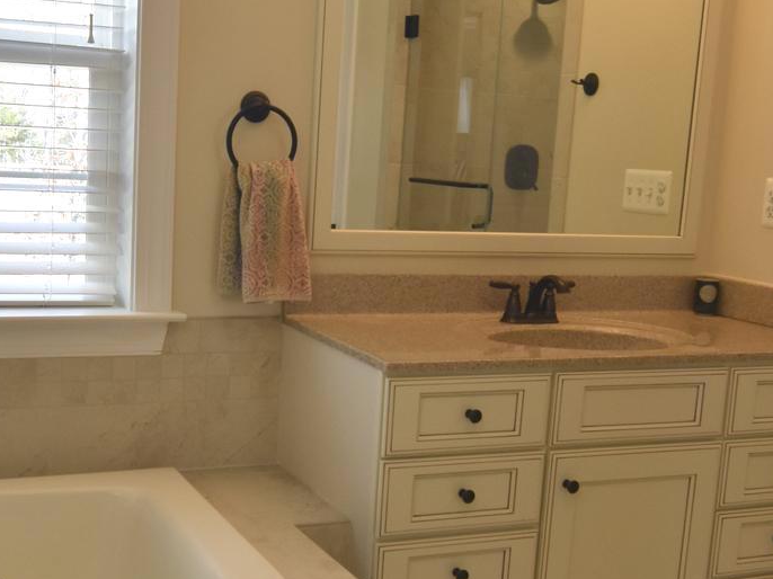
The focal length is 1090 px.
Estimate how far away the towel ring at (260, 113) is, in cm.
245.3
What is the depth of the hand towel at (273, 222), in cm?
247.7
